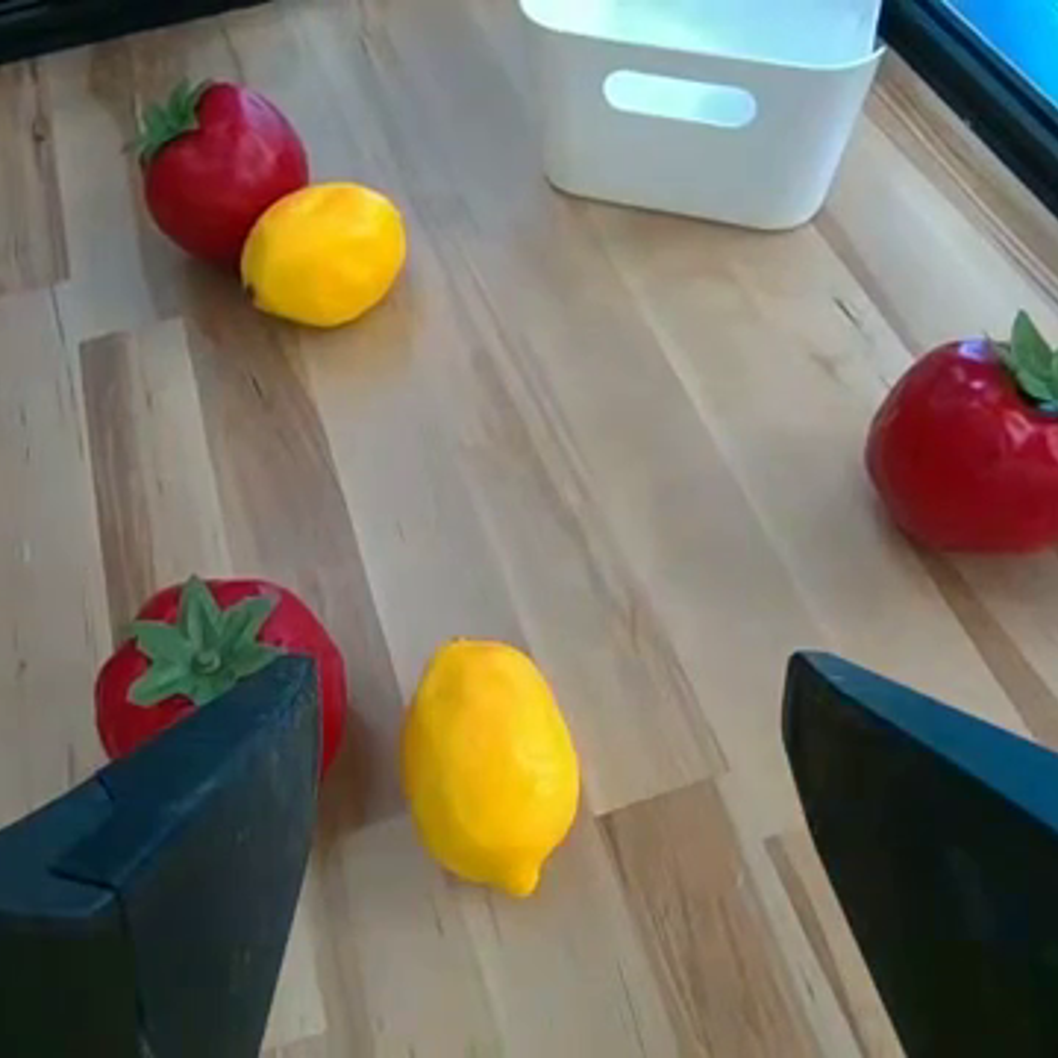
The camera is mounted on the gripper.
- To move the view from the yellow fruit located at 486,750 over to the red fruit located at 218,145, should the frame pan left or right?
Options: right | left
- left
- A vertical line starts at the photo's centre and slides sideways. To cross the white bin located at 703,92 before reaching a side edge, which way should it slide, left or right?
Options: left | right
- right
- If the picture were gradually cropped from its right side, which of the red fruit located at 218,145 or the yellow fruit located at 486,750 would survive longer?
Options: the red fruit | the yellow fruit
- the red fruit
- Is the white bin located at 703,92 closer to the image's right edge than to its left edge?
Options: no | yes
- yes
